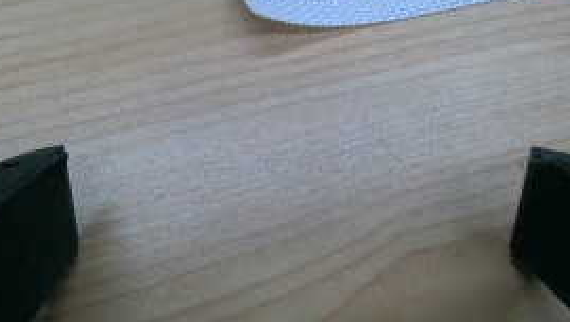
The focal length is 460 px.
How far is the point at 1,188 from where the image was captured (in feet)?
0.213

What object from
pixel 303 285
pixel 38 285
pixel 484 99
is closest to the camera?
pixel 38 285

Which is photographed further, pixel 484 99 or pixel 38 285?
pixel 484 99

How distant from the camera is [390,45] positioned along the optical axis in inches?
4.79

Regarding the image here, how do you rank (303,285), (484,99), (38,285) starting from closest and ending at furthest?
(38,285) → (303,285) → (484,99)

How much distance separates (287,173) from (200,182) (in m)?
0.020

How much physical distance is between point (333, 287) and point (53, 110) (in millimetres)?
76

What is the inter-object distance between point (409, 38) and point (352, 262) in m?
0.062

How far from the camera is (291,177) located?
104 millimetres

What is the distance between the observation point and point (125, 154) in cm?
10.3

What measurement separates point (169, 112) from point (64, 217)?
0.127ft

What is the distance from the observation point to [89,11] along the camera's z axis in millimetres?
118

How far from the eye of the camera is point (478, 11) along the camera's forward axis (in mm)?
129

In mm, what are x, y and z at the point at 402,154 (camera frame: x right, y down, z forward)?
(27, -2, 109)

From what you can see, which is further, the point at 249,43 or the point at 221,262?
the point at 249,43

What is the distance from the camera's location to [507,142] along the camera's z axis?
113 mm

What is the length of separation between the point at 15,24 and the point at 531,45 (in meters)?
0.138

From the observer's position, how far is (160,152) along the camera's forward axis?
0.340 feet

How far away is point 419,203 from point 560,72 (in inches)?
2.17

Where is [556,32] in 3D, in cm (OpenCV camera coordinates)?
(7.3, -3.5, 12.8)

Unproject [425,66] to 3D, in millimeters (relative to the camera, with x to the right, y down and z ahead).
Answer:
(36, -25, 120)

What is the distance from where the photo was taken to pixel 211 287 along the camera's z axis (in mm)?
93
